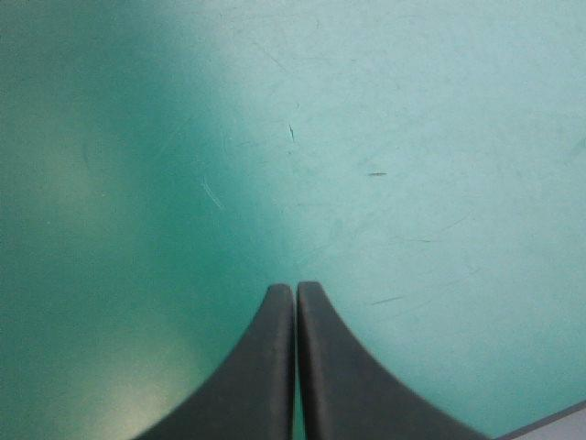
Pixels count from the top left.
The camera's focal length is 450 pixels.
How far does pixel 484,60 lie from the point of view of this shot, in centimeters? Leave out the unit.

24.8

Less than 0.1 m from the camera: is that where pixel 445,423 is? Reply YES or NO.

YES.

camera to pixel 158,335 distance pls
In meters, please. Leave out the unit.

0.220

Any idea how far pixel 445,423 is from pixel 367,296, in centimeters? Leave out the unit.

15.9

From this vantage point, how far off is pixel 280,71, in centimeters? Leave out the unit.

25.7

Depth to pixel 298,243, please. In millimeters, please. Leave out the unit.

228

